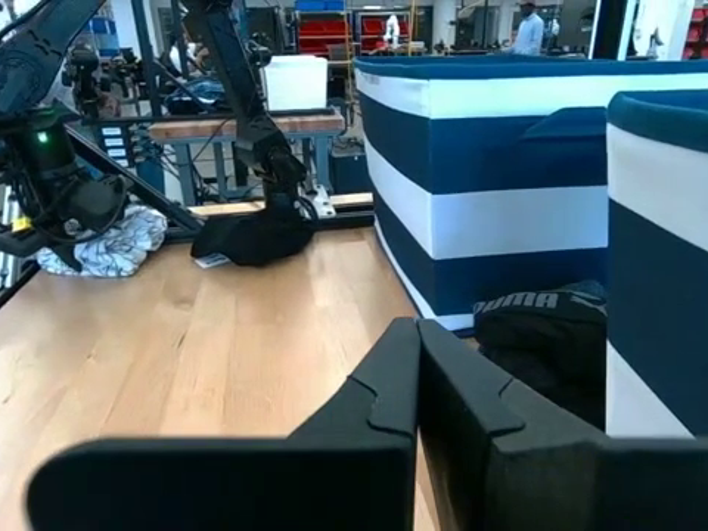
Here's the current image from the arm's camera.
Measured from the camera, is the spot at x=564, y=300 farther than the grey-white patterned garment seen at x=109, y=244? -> No
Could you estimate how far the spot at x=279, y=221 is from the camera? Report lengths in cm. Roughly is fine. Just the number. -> 74
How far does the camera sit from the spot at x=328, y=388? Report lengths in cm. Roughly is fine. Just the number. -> 42
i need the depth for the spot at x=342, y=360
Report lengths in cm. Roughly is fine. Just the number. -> 46
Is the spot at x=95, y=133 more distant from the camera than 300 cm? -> No
